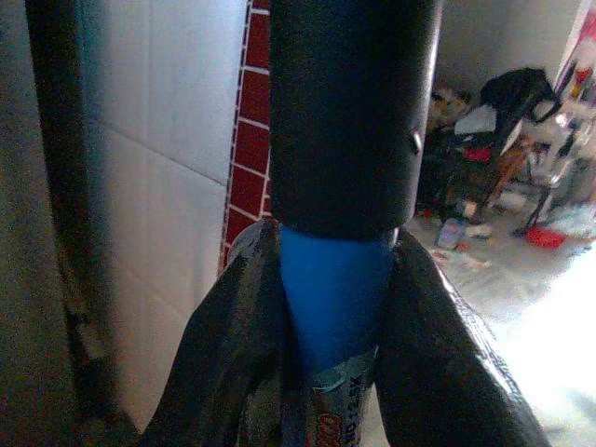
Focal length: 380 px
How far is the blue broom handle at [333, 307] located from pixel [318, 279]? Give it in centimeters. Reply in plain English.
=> The distance separating the blue broom handle at [333, 307] and pixel [318, 279] is roughly 0.6 cm.
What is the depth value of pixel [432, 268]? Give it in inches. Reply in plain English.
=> Pixel [432, 268] is at a depth of 2.8 in.
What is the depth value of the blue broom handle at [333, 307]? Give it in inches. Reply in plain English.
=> From the lens, the blue broom handle at [333, 307] is about 2.6 in away.
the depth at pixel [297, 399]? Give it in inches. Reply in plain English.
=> Pixel [297, 399] lies at roughly 3.1 in from the camera.
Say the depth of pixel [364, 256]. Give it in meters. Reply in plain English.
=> The camera sees pixel [364, 256] at a depth of 0.063 m.
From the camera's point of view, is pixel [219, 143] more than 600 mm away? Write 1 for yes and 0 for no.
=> 0
